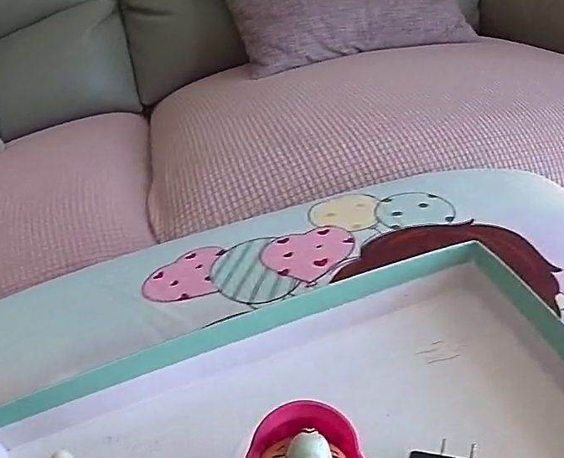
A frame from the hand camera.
How far is pixel (251, 401) from me, looking through this camera? Roughly is fine. I'd estimate 0.24 m.
What's the spatial distance between pixel (251, 401) and pixel (219, 218)? Roughly is fine. Roughly 0.26 m.
Tell me how far into the scene pixel (175, 399) sits, measured from the camera. Roughly is fine. Roughly 0.25 m.
